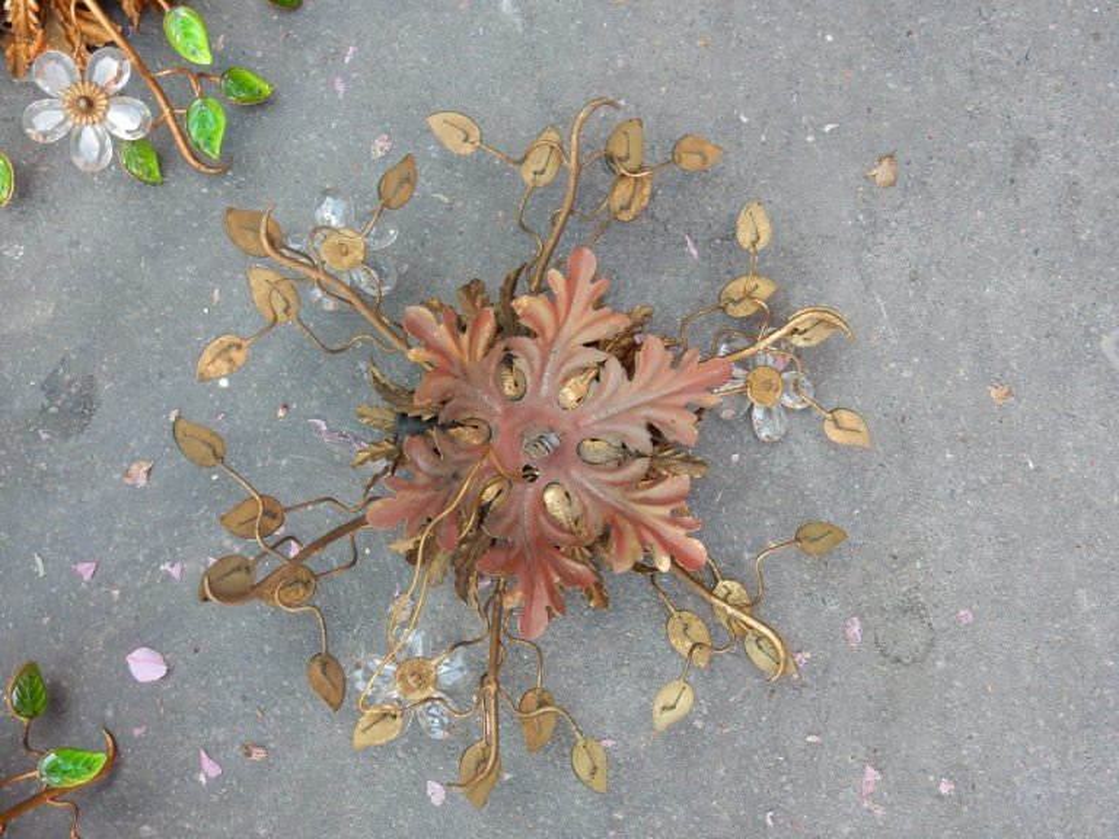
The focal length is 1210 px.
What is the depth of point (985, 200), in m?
0.88
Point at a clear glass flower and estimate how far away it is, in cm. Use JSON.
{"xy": [85, 105], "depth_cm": 83.7}
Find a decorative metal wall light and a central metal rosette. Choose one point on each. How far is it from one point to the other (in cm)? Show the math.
Decorative metal wall light: pixel (523, 449), depth ≈ 68.1 cm
Central metal rosette: pixel (551, 442), depth ≈ 68.3 cm
Difference across the image ≈ 1.6 cm
Depth difference = 68.3 - 68.1 = 0.2 cm
Straight-line distance = √(difference across the image² + depth difference²) = √(1.6² + 0.2²) = 1.6 cm
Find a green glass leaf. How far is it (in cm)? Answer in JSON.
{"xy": [70, 766], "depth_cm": 83.2}
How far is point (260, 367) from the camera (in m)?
0.88
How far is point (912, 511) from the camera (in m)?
0.88
